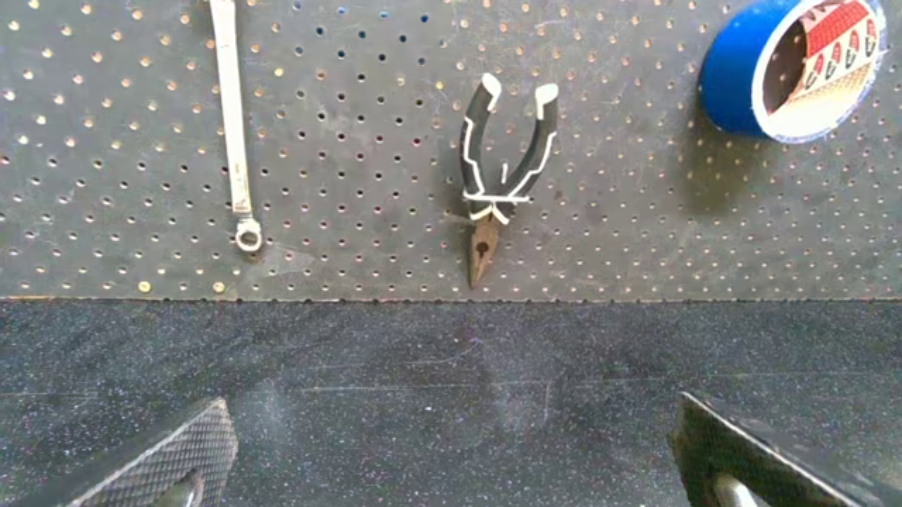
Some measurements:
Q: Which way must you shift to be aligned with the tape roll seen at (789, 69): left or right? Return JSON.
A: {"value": "right"}
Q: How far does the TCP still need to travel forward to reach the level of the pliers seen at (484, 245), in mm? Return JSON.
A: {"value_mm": 254}
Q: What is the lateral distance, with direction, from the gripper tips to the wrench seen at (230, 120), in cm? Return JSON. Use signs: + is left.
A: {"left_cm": 15.1}
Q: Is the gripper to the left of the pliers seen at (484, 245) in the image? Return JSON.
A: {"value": true}
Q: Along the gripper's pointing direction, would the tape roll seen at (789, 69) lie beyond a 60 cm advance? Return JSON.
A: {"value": false}
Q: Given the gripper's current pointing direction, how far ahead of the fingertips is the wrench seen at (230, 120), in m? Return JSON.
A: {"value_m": 0.222}
